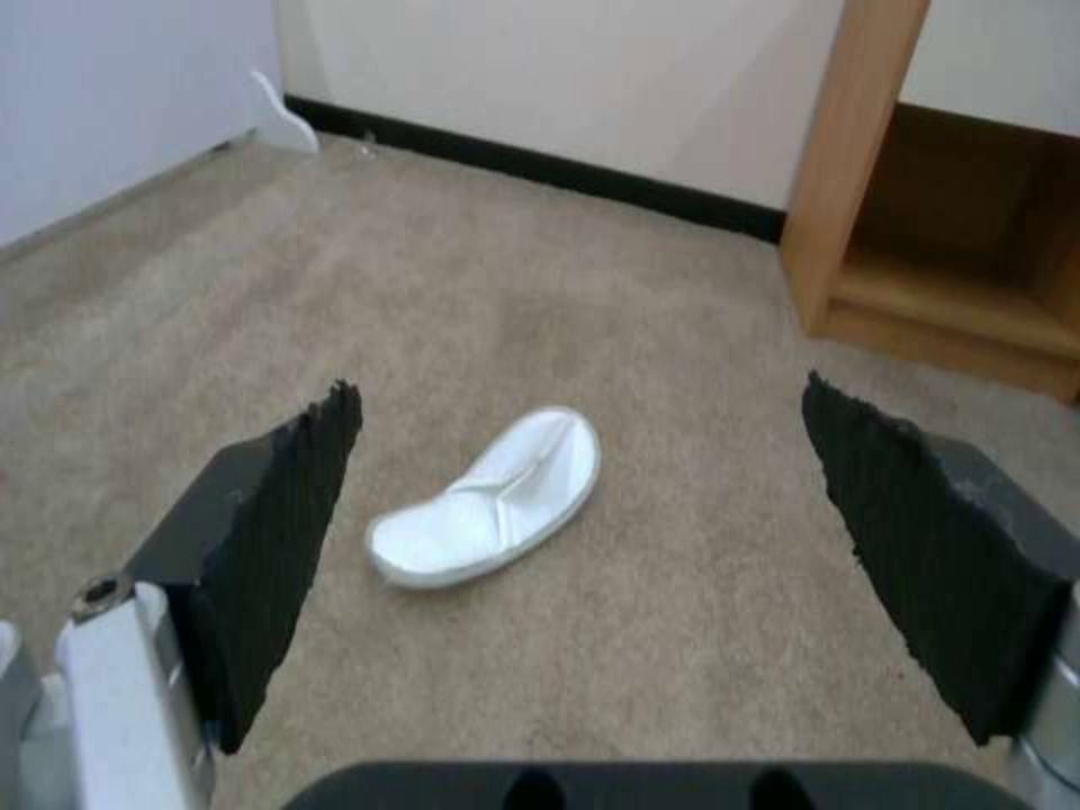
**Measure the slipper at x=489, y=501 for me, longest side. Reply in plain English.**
It's 9.9in long.

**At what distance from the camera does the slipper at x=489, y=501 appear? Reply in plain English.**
It's 20.6in away.

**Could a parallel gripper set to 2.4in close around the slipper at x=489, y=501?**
no

